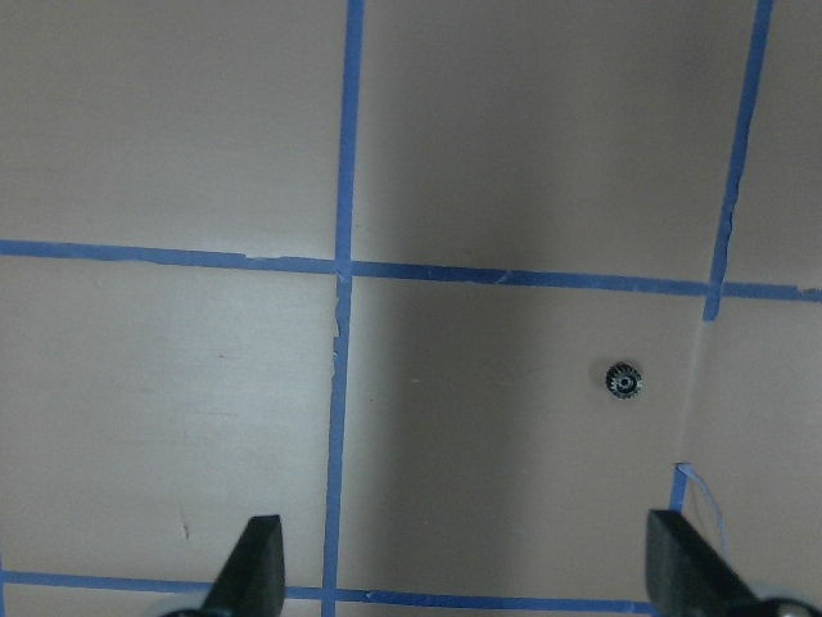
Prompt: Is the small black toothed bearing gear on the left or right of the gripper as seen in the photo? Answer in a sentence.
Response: Horizontally, the small black toothed bearing gear is offset from the gripper to the right.

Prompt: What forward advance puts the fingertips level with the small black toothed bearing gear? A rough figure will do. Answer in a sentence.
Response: Ignoring sideways offset, the small black toothed bearing gear is ahead of the fingertips along the tool axis by 24 cm.

